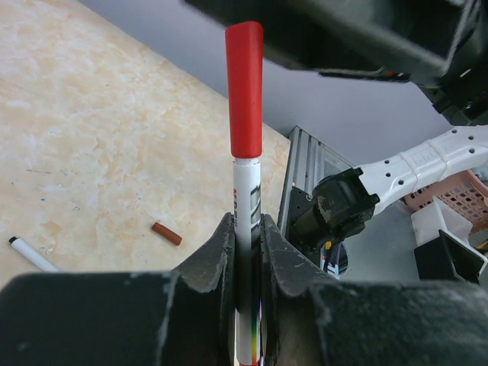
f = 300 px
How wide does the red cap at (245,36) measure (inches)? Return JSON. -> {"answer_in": 0.4}
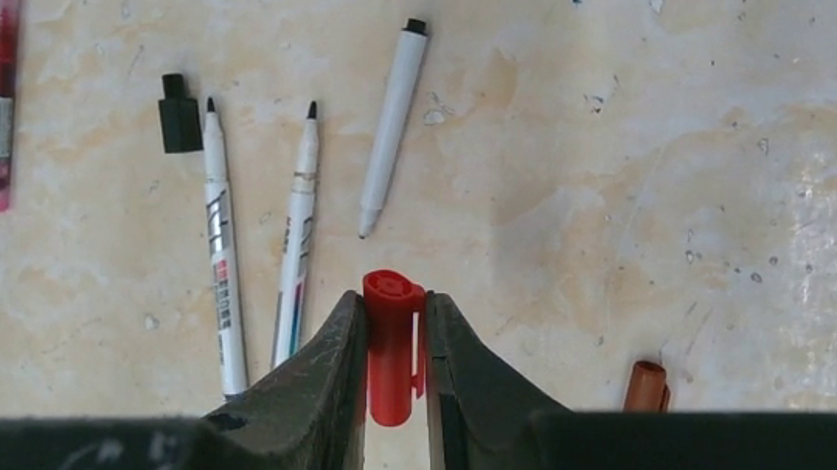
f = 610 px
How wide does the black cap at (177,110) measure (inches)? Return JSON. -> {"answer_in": 0.6}
